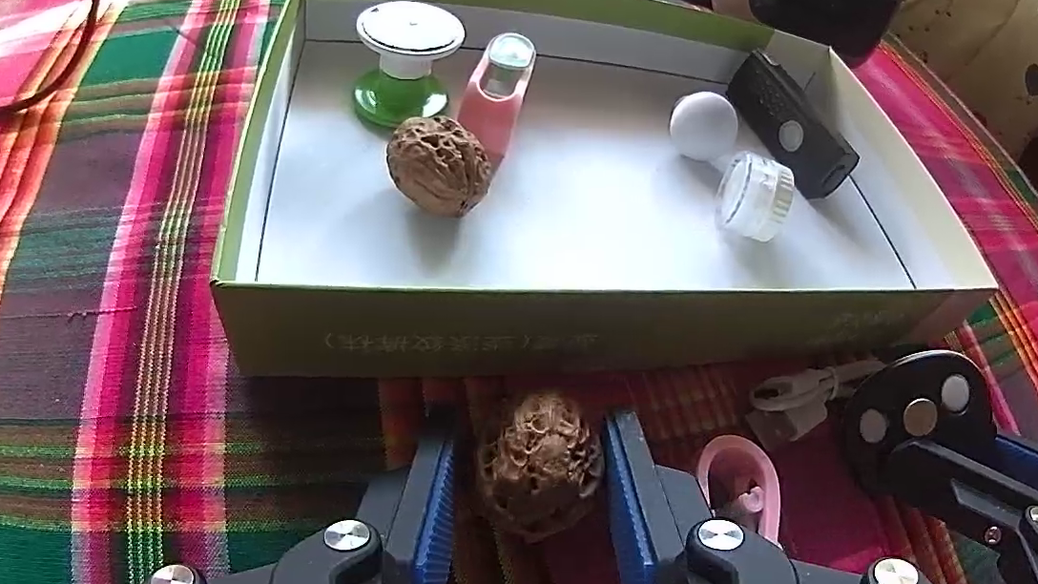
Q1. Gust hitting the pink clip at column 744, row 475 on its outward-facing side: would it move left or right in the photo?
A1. Left

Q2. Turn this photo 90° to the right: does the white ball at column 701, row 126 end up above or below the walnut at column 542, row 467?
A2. Below

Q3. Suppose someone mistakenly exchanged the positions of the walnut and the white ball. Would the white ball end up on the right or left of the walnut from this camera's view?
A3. Left

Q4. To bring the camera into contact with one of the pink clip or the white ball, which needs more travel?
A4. The white ball

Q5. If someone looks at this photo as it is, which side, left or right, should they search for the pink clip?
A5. Right

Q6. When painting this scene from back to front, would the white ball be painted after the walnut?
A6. No

